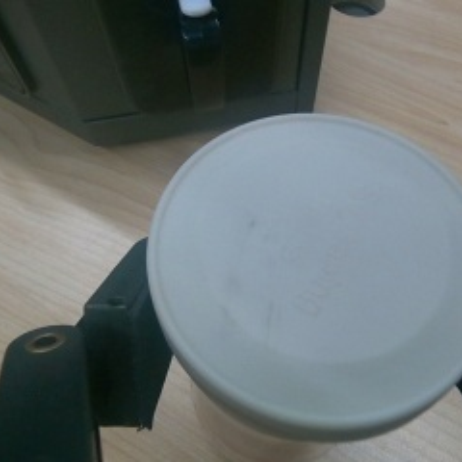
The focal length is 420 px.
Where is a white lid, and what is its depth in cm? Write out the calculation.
Pixel: (322, 264)
Edge pixels: (197, 152), (440, 394)
Size in pixels = √((440 − 197)² + (394 − 152)²) = 343 px
True size ≈ 5.6 cm
Depth = focal length × true size ÷ size in pixels = 420 × 5.6 ÷ 343 = 6.9 cm
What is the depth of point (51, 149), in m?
0.244
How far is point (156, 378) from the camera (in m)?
0.079
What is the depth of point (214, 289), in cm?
6.4
